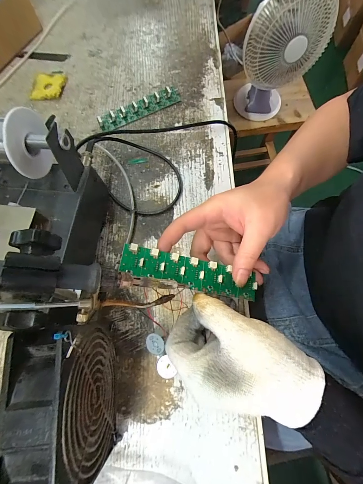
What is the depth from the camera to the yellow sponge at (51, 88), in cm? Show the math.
Edges: (32, 86), (65, 86)
True size across the view: about 5.8 cm
Size in the image = 65 - 32 = 33 px
Focal length: about 230 px
Distance from the camera = focal length * true size / size in the image = 230 * 5.8 / 33 = 40.4 cm
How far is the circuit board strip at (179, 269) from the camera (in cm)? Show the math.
Edges: (120, 257), (257, 288)
True size across the view: about 13.5 cm
Size in the image = sqrt((257 - 120)^2 + (288 - 257)^2) = 140 px
Distance from the camera = focal length * true size / size in the image = 230 * 13.5 / 140 = 22.2 cm
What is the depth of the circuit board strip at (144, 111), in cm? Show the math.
Edges: (99, 126), (178, 91)
True size across the view: about 14.1 cm
Size in the image = sqrt((178 - 99)^2 + (126 - 91)^2) = 86 px
Distance from the camera = focal length * true size / size in the image = 230 * 14.1 / 86 = 37.7 cm
